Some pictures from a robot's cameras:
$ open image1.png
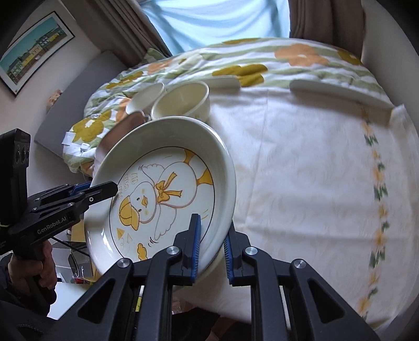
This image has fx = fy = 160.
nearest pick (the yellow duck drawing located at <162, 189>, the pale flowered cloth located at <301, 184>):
The yellow duck drawing
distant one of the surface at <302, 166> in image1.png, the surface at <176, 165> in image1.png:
The surface at <302, 166> in image1.png
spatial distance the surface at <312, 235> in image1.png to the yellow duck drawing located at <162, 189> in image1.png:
0.18m
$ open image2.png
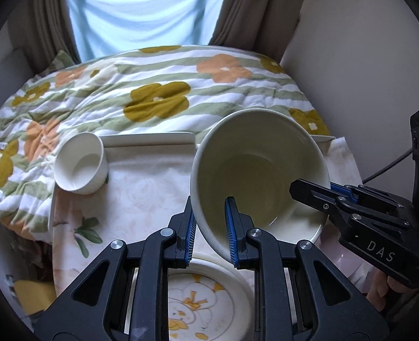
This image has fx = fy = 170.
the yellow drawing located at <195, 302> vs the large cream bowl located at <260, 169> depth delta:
0.03m
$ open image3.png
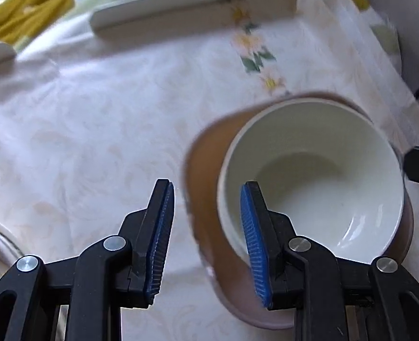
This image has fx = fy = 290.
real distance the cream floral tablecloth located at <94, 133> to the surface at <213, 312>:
0.19m
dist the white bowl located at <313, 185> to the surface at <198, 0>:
0.23m
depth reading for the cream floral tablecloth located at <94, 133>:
0.26m
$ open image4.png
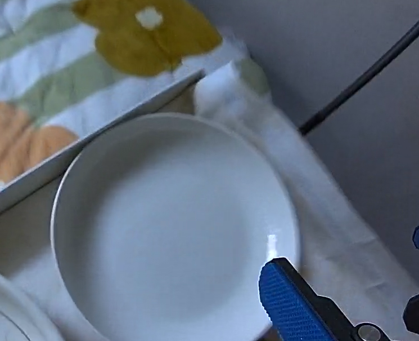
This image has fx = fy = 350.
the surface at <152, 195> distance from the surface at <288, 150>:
0.11m
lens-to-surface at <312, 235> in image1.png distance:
0.16m
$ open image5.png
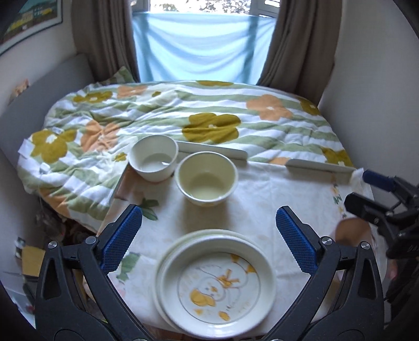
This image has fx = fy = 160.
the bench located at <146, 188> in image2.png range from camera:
0.26m
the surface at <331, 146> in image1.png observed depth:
0.19m
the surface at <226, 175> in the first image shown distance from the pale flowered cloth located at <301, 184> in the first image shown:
0.14m
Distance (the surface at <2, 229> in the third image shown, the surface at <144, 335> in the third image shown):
0.14m
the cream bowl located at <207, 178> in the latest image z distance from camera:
0.34m
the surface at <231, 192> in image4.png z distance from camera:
0.29m
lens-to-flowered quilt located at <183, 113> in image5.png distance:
0.82m
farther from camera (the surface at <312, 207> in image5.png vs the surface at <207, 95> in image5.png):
The surface at <207, 95> in image5.png
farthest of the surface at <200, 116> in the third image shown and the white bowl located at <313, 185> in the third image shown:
The surface at <200, 116> in the third image shown
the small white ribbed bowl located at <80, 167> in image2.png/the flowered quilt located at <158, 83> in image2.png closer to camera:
The small white ribbed bowl
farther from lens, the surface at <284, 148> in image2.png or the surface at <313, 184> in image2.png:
The surface at <284, 148> in image2.png
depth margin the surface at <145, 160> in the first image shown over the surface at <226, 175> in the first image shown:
0.07m
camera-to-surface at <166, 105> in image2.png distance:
0.58m
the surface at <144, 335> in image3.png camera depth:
0.21m
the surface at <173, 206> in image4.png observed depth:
0.26m
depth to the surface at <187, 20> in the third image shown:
0.29m
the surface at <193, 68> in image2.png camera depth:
0.72m
